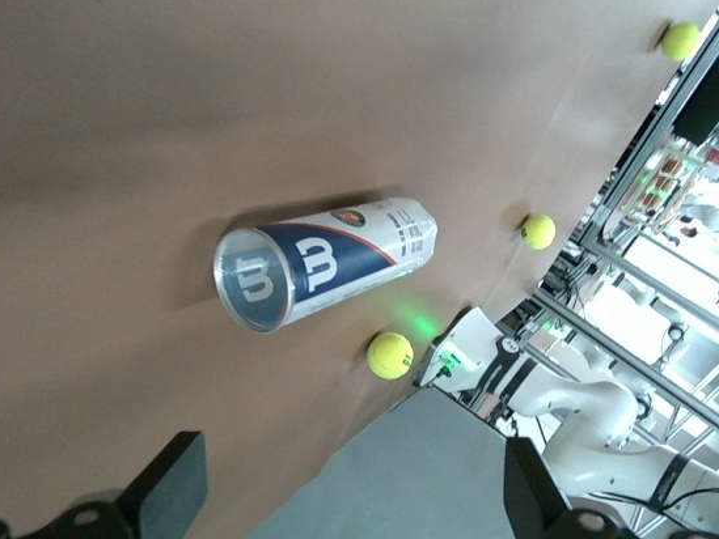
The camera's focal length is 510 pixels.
What's the distance to the spot at (621, 68) from the camera position? Give it in mm. No need to be exact. Reply in plain English.
The z-distance from the camera to the spot at (621, 68) is 878 millimetres.
Can you tell if the spot at (28, 166) is closer to the camera than the spot at (296, 527)?
yes
How far is the spot at (635, 80) from where the picture was taken? Give it in mm. No need to be exact. Reply in plain English.
The depth of the spot at (635, 80) is 1018 millimetres.
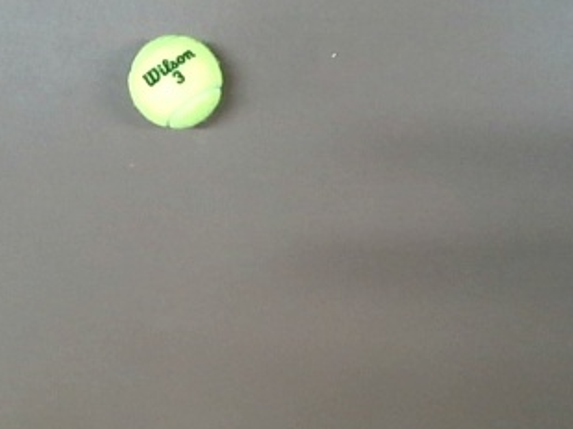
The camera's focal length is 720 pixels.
What's the distance to the spot at (298, 17) from the camera position? Give it in mm. No need to be exact. Reply in plain English.
The z-distance from the camera to the spot at (298, 17) is 557 millimetres.
How far is the spot at (287, 84) from where the picture was taken? Give it in mm. No need to be exact. Reply in plain English.
The depth of the spot at (287, 84) is 568 millimetres.
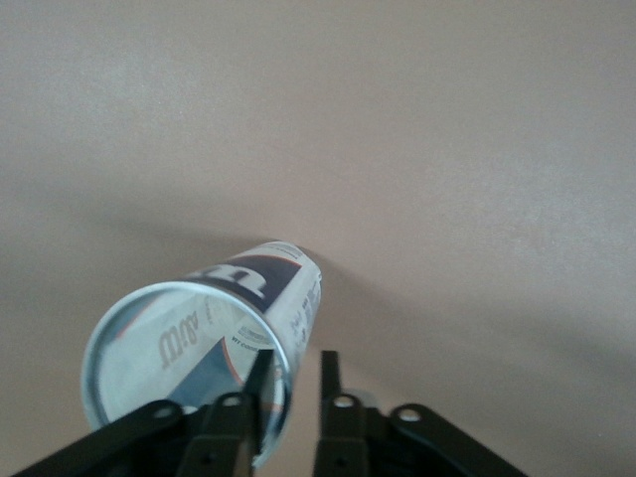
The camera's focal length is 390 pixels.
What's the distance to the spot at (122, 319) from the camera position? Give it in mm. No need to be exact. Reply in plain English.
The z-distance from the camera to the spot at (122, 319) is 157 millimetres.
How far is the spot at (603, 67) from where the picture was taken? Give it in mm. No need to be exact. Reply in plain English.
The depth of the spot at (603, 67) is 304 millimetres.
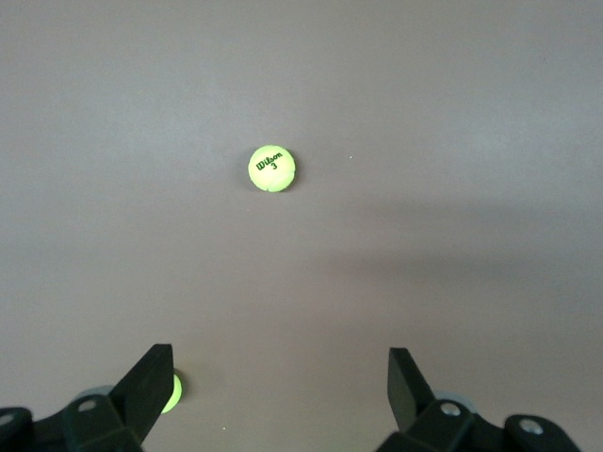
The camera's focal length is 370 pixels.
What's the distance to the spot at (57, 56) from the camera position? Give it in mm. No need to be exact. Reply in plain English.
The z-distance from the camera to the spot at (57, 56) is 555 millimetres.
How far is the spot at (478, 145) from where the picture was taken? Give it in mm. No need to be exact. Reply in plain English.
The depth of the spot at (478, 145) is 569 millimetres.
